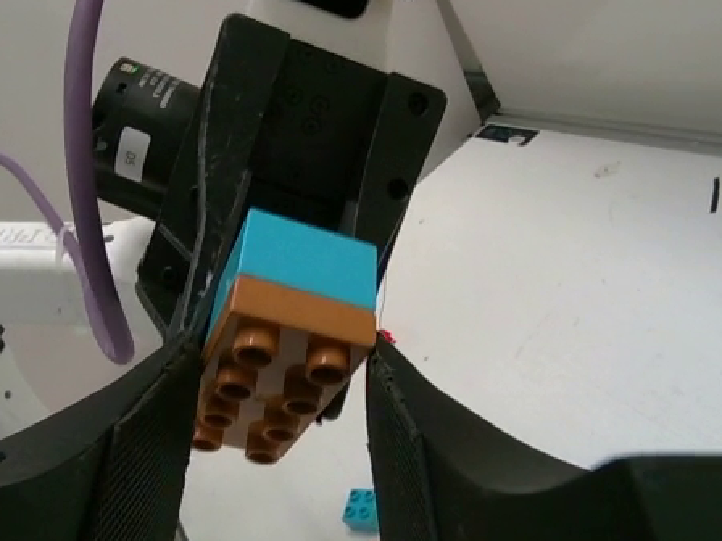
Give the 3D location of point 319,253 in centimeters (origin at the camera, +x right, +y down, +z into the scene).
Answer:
(-0.9, -0.4, 14.3)

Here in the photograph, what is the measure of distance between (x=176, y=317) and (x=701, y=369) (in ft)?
1.64

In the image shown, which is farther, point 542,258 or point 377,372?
point 542,258

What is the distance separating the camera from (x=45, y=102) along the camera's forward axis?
0.74 meters

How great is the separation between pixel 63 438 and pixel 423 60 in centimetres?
99.7

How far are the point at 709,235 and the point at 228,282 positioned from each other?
2.040 feet

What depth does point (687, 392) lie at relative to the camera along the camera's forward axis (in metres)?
0.53

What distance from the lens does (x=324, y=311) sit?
133mm

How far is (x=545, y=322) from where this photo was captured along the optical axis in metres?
0.66

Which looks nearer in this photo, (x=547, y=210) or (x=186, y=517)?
(x=186, y=517)

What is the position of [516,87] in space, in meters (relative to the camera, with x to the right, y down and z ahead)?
(0.233, -0.276, 0.976)

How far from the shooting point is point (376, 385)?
0.12m

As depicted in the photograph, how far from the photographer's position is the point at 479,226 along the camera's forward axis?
2.728 ft

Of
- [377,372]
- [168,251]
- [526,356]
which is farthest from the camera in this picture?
[526,356]

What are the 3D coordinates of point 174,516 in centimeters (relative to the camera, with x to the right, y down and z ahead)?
(-3.6, 4.7, 11.8)

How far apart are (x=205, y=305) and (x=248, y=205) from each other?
2.94 inches

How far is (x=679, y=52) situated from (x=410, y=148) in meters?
0.63

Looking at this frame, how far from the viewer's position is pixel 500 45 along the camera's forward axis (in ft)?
3.08

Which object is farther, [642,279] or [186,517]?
[186,517]

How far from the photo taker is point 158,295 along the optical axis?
0.21 metres

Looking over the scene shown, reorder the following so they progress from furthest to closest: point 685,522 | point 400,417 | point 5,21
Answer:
point 5,21 > point 400,417 > point 685,522

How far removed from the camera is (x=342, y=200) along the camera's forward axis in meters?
0.23

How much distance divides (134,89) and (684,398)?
0.48m
